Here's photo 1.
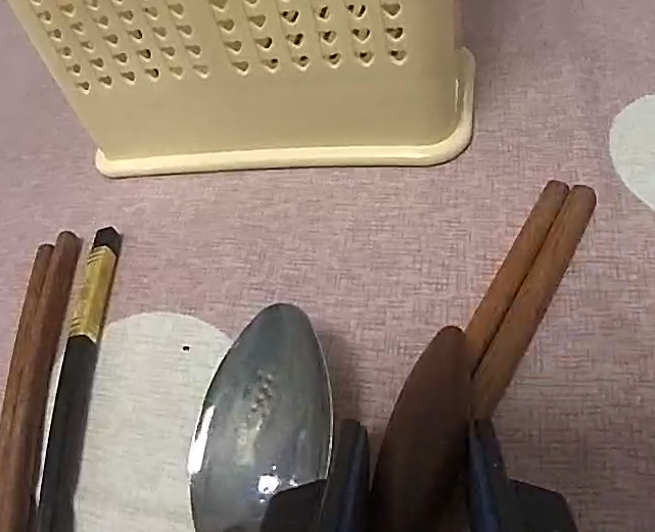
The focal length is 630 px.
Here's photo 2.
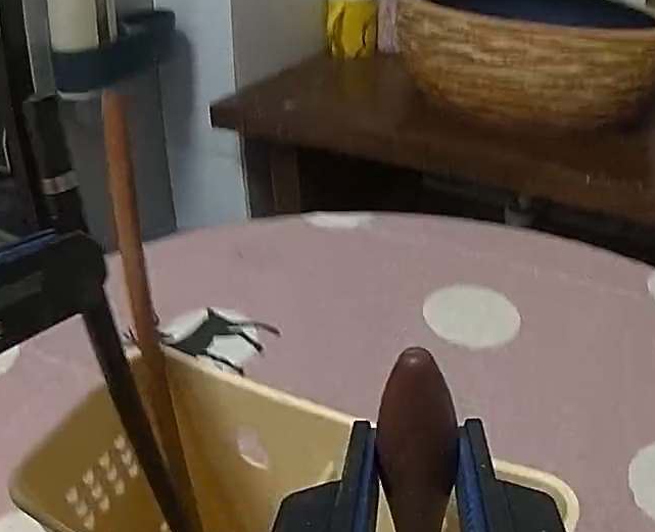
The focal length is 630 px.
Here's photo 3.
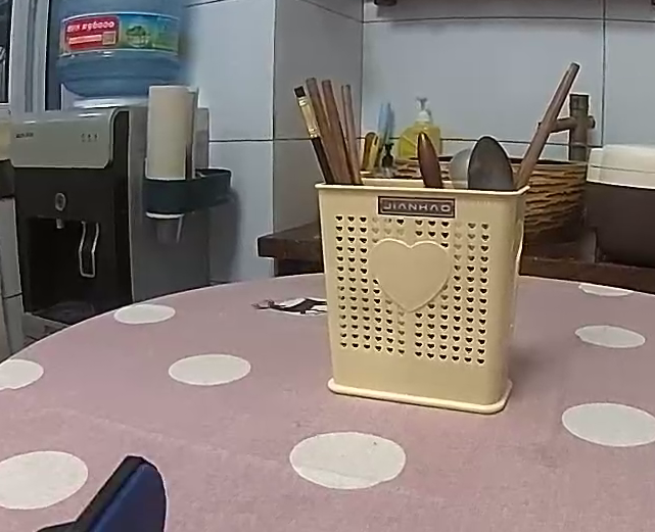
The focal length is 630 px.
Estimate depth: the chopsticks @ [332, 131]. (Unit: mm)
Somewhere near 479 millimeters.
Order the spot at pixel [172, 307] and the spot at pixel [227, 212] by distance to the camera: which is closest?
It's the spot at pixel [172, 307].
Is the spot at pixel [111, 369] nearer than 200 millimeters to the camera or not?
nope
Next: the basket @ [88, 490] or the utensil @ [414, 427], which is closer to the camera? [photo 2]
The utensil, by the look of it.
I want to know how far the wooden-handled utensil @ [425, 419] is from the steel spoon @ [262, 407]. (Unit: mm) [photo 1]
Close to 33 millimeters.
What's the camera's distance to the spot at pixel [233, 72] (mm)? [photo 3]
I'd estimate 1232 millimeters.
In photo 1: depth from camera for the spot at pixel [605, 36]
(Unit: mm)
Approximately 211 millimeters.
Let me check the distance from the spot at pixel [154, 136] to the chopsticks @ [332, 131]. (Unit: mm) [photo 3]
It's about 683 millimeters.
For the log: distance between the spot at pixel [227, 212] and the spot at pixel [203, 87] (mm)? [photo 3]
It comes to 269 millimeters.
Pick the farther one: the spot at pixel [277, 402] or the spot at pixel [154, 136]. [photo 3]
It would be the spot at pixel [154, 136].
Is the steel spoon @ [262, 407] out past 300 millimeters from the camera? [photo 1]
nope
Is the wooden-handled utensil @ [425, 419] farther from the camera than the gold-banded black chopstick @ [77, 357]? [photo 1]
nope
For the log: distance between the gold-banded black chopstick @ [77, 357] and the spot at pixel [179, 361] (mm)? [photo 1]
Roughly 30 millimeters in a straight line.
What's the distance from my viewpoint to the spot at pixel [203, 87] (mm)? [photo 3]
About 1275 millimeters from the camera.
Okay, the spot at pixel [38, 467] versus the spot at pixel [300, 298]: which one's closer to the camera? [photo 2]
The spot at pixel [38, 467] sits closer.
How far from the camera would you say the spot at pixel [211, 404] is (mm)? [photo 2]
It's about 196 millimeters away.
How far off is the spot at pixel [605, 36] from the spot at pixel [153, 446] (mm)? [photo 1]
It's about 207 millimeters.
